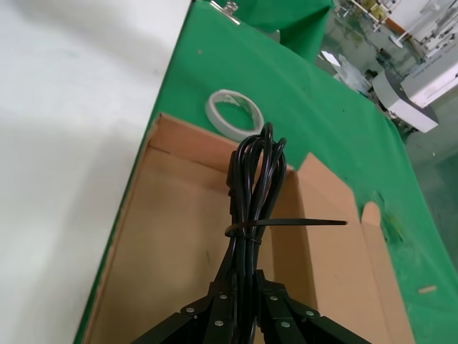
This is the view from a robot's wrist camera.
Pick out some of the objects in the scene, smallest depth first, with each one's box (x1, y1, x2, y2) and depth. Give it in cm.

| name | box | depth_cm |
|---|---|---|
| cardboard box | [84, 115, 394, 344] | 27.2 |
| white tape roll | [205, 90, 264, 142] | 39.5 |
| white machine | [373, 42, 458, 133] | 266.9 |

